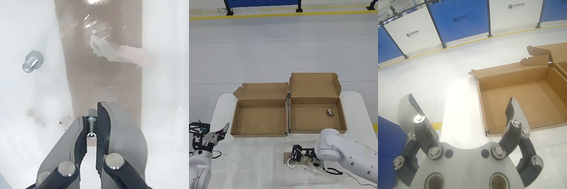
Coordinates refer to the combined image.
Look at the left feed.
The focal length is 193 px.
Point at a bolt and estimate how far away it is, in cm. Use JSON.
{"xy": [33, 62], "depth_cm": 14.4}
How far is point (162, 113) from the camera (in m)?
0.177
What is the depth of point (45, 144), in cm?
20.4
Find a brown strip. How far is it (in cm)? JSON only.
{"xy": [104, 13], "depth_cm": 13.2}
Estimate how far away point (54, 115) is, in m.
0.182
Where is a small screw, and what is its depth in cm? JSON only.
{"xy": [91, 126], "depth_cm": 12.5}
